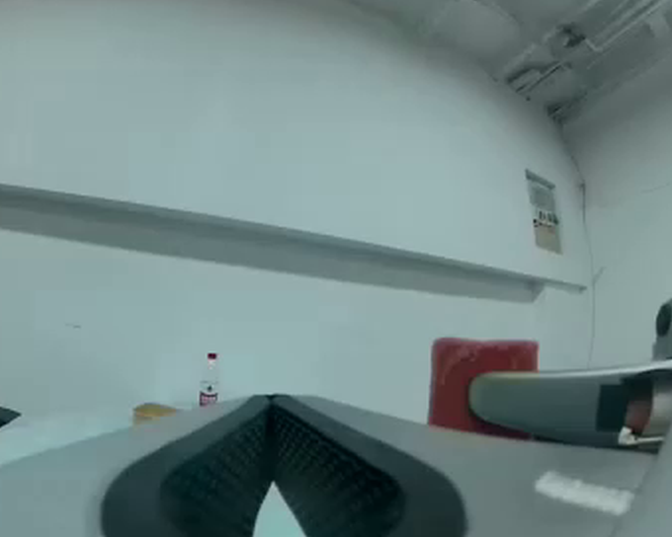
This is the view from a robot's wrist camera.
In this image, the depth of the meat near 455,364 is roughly 168 millimeters.
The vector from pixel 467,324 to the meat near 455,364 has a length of 1755 millimeters.
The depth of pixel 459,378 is 165 millimeters.
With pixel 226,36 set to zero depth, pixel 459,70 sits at 755 millimeters.
